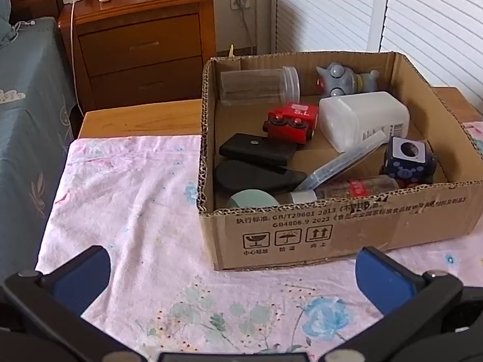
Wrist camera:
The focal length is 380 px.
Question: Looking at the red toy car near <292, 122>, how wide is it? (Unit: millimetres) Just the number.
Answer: 52

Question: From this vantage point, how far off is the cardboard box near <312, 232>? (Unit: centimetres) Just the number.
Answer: 27.9

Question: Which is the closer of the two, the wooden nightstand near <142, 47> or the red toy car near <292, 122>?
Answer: red toy car

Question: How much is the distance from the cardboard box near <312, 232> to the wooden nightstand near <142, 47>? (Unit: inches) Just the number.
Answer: 38.8

